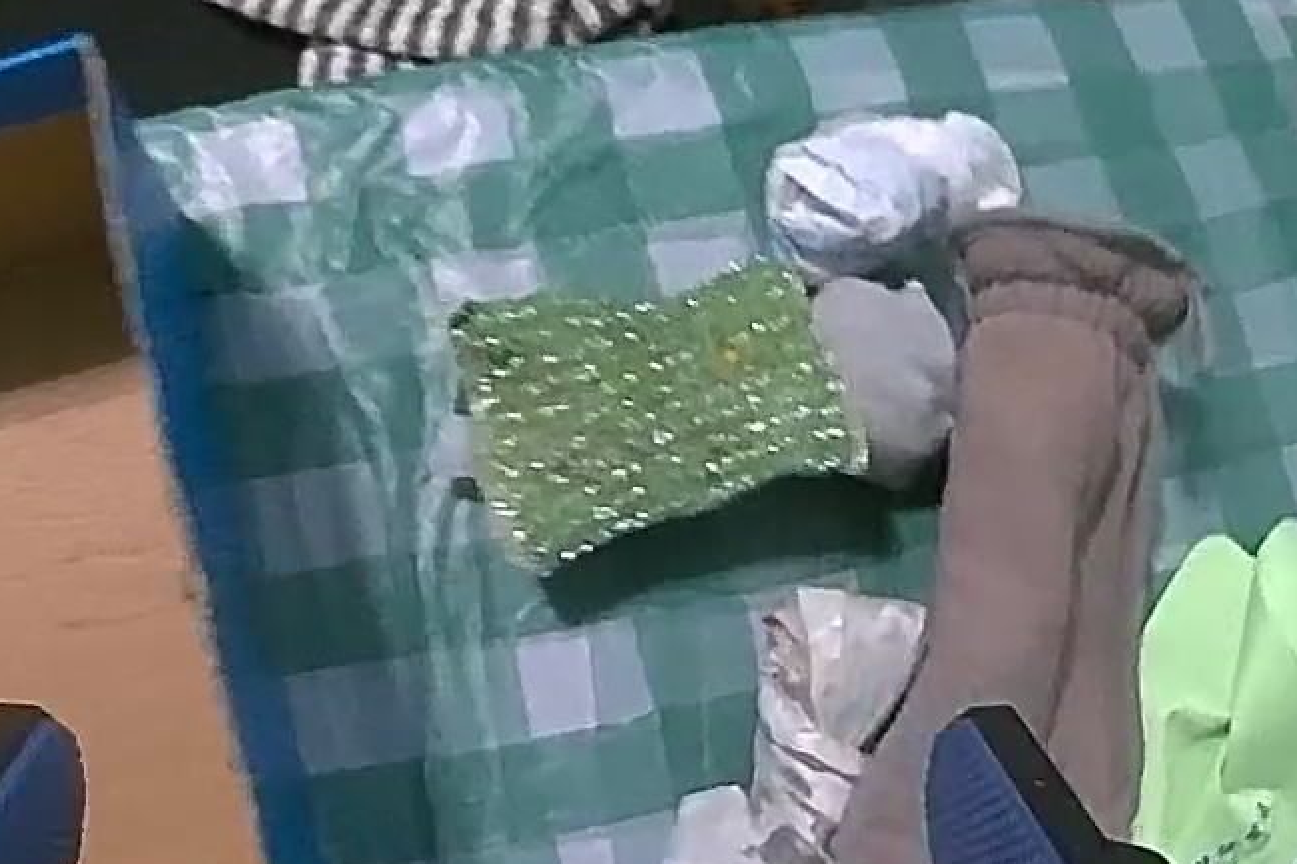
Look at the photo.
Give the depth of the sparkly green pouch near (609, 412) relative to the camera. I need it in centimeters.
34.2 centimeters
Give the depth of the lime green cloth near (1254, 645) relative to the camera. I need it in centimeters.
32.6 centimeters
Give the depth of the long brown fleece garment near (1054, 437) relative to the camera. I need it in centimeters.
30.1 centimeters
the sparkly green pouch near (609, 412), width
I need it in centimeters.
6.5 centimeters
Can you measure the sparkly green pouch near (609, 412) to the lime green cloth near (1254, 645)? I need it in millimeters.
219 millimeters
